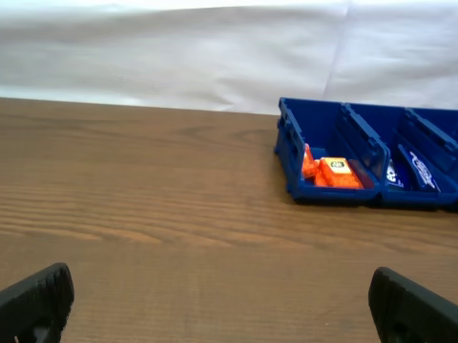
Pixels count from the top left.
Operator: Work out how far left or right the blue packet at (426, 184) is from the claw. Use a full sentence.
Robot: The sideways correction needed to align the end effector with the blue packet at (426, 184) is 240 mm to the right.
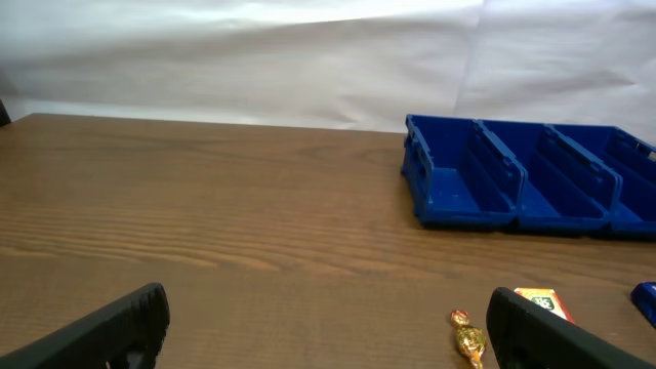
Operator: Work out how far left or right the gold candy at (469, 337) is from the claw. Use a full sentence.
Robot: The sideways correction needed to align the end effector with the gold candy at (469, 337) is 111 mm to the right.
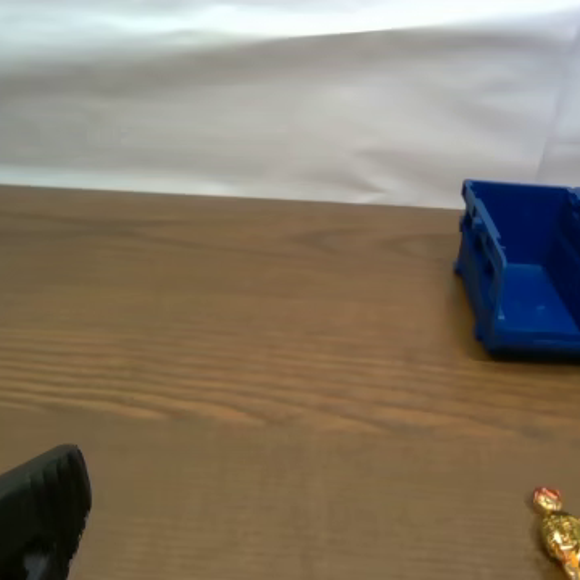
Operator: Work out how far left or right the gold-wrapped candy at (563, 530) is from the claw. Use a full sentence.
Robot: The sideways correction needed to align the end effector with the gold-wrapped candy at (563, 530) is 111 mm to the right.
